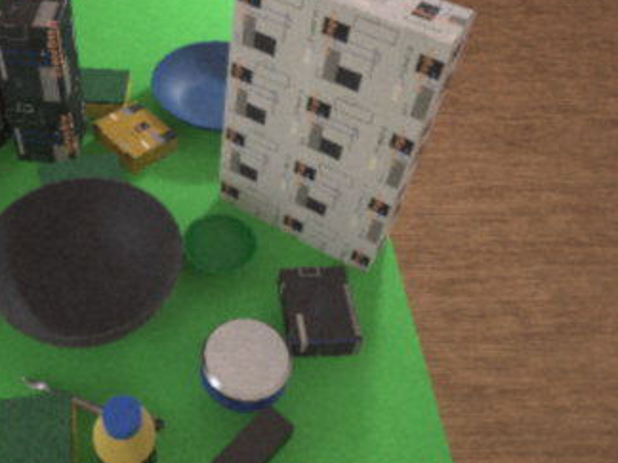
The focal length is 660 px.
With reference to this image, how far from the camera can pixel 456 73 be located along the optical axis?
2.512 meters

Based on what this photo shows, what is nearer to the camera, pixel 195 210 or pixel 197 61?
pixel 195 210

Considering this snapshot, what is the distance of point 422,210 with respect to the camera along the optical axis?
204.5 centimetres

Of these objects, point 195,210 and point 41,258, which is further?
point 195,210

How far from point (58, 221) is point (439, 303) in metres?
1.322

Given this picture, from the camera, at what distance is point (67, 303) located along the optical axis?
654 mm

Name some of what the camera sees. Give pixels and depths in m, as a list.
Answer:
- can (245, 364): 0.613 m

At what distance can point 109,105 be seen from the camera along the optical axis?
2.706ft

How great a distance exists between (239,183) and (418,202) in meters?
1.376

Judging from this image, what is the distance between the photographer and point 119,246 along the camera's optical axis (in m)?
0.697

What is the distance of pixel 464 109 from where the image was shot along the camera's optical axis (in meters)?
2.382

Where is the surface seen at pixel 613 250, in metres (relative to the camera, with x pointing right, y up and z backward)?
(0.857, -0.050, -2.060)

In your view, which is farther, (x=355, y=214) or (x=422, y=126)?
(x=355, y=214)

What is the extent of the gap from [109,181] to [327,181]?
0.738ft

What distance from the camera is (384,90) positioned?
0.573 m

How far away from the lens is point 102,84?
838 mm

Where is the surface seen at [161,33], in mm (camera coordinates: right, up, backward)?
(-222, 300, -972)

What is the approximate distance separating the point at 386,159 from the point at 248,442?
279 millimetres
